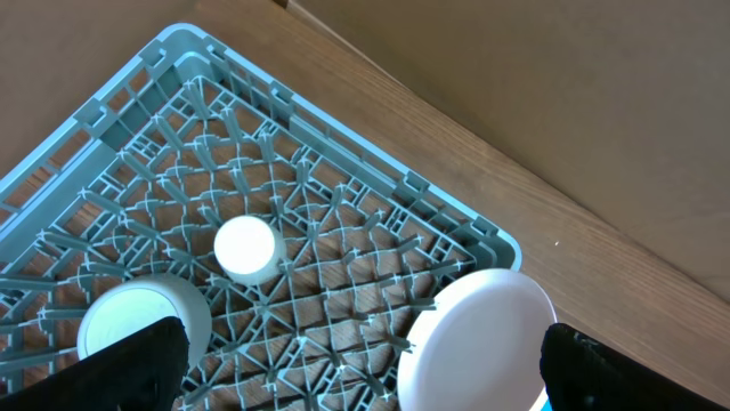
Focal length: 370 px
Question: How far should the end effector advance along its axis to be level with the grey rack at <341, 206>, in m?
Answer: Still 0.375 m.

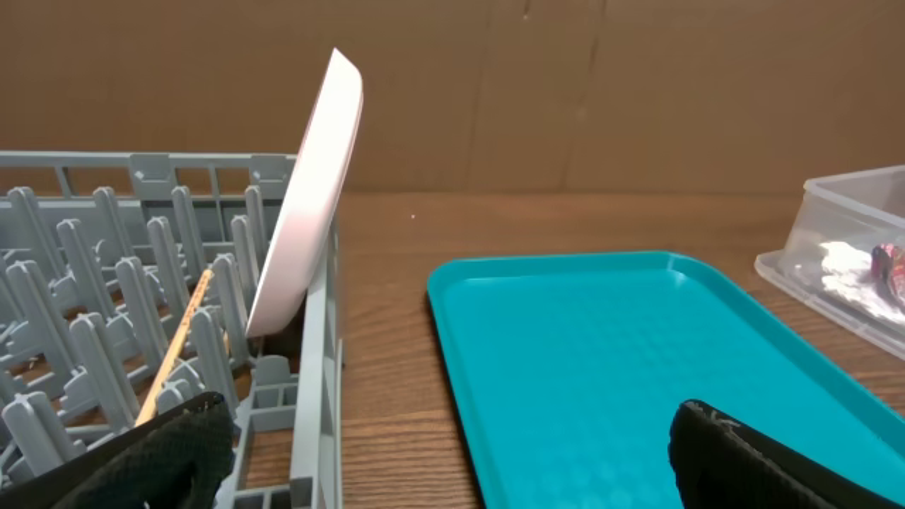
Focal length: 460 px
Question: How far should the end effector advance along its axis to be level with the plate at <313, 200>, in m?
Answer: Still 0.131 m.

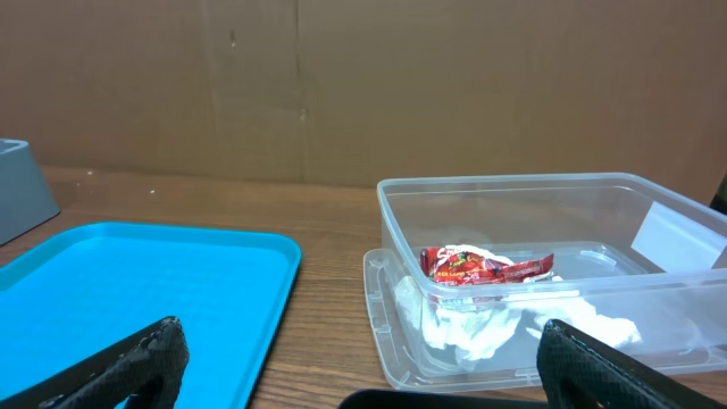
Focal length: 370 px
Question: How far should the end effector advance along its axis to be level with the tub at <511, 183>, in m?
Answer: Still 0.317 m.

